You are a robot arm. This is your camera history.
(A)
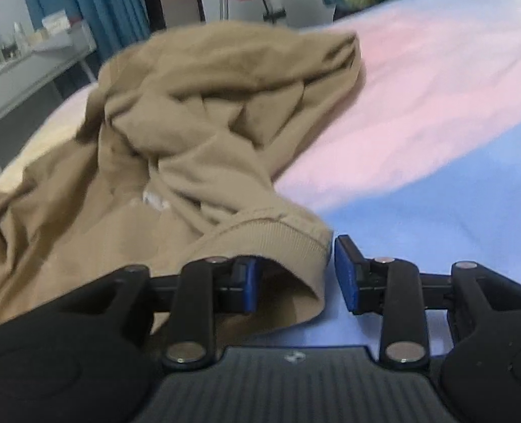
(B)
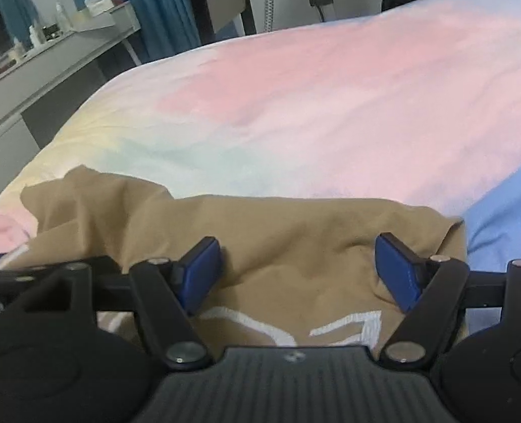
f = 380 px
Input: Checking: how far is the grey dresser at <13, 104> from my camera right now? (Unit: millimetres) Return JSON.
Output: {"estimate_mm": 1052}
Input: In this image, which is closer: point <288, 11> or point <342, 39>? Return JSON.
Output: {"estimate": "point <342, 39>"}
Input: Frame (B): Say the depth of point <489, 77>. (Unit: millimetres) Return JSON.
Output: {"estimate_mm": 271}
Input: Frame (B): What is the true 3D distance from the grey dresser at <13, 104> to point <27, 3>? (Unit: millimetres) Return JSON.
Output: {"estimate_mm": 735}
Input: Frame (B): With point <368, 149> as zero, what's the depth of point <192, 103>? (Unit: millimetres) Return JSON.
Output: {"estimate_mm": 152}
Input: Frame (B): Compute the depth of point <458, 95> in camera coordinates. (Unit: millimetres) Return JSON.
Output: {"estimate_mm": 273}
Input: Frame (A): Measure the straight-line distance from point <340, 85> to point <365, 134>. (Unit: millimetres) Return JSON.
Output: {"estimate_mm": 55}
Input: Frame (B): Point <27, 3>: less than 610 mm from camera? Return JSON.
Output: {"estimate": false}
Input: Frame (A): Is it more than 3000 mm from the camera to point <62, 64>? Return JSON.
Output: {"estimate": false}
